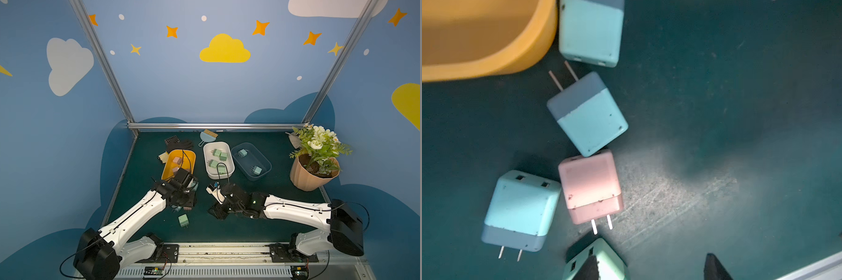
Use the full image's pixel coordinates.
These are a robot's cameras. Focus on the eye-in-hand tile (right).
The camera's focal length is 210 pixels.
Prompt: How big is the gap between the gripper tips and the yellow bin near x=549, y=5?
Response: About 12 cm from the yellow bin near x=549, y=5.

